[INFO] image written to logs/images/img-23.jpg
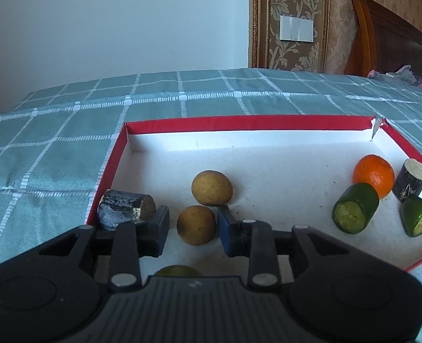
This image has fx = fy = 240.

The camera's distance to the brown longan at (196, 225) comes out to 5.8 inches.
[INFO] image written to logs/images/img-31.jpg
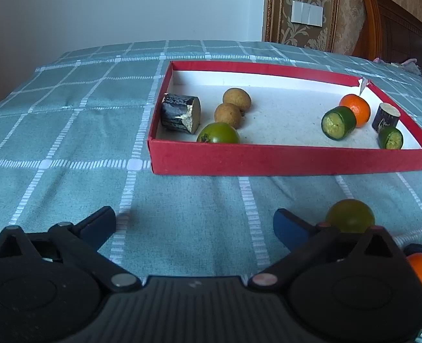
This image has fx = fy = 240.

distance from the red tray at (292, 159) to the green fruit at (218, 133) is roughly 2.4 inches
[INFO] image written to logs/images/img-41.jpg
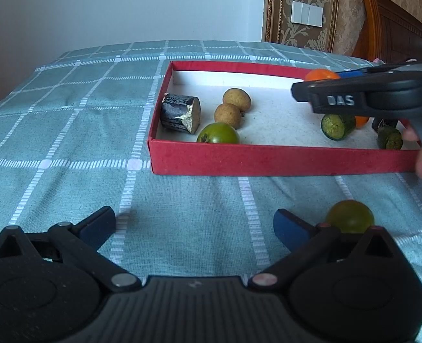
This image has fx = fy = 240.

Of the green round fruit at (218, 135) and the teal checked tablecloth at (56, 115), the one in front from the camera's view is the green round fruit.
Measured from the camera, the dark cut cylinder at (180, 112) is 8.1 inches away.
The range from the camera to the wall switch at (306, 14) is 29.4 inches.
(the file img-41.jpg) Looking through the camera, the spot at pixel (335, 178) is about 7.7 inches away.
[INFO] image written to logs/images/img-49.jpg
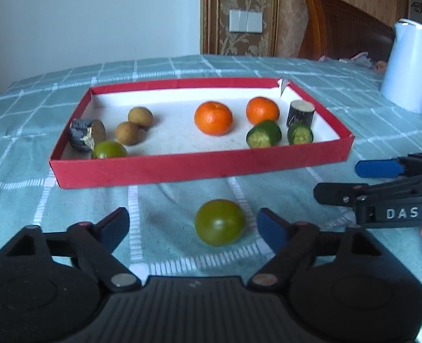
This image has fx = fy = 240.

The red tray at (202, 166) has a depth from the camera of 8.2 inches.
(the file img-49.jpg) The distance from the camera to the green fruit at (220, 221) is 5.9 inches.
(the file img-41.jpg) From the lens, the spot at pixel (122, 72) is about 14.2 inches away.
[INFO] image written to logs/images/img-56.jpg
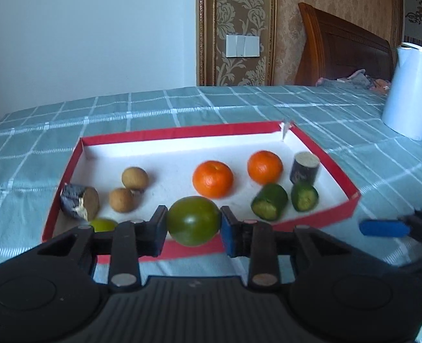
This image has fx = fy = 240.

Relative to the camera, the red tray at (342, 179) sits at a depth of 10.3 inches.
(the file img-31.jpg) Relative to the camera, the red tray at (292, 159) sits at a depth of 7.0 inches.
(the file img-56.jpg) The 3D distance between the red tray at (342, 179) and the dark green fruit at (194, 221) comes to 8.3 inches.
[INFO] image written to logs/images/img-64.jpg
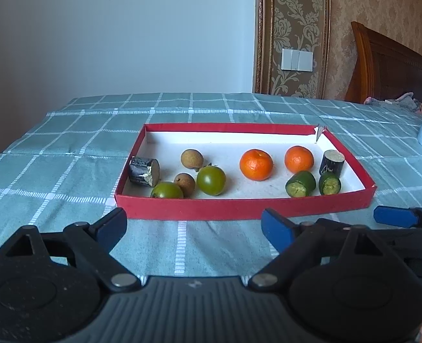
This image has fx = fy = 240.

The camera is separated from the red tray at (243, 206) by 9.8 inches.
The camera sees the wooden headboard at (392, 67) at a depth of 41.7 inches.
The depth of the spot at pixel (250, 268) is 8.1 inches.
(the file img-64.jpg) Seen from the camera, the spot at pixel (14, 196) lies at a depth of 9.9 inches.
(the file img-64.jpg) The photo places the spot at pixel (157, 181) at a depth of 11.7 inches.
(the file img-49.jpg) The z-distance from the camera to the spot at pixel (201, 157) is 7.9 inches.
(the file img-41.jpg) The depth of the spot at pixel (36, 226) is 5.4 inches.
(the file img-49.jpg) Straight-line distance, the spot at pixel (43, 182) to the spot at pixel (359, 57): 67.7 inches.
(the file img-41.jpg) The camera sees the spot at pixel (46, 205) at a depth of 6.0 inches.
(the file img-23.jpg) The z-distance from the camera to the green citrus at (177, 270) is 4.5 inches.
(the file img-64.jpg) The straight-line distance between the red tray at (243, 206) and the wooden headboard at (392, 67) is 59.3 inches.
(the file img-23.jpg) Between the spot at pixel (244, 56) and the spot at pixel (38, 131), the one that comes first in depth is the spot at pixel (38, 131).
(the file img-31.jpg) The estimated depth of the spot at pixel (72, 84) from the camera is 12.9 inches.
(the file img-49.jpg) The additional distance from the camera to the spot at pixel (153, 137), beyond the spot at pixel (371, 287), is 8.5 inches.
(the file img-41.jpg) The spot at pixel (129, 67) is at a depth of 15.2 inches.
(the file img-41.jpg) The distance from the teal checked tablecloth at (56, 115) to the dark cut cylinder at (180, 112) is 6.7 inches.
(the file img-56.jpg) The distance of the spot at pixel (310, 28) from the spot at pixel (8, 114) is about 51.4 inches.
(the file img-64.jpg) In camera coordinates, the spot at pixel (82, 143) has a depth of 15.3 inches.
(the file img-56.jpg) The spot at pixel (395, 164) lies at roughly 13.7 inches from the camera.
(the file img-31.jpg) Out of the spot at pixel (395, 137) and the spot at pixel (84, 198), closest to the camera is the spot at pixel (84, 198).
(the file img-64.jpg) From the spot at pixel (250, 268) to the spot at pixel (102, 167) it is 10.0 inches.
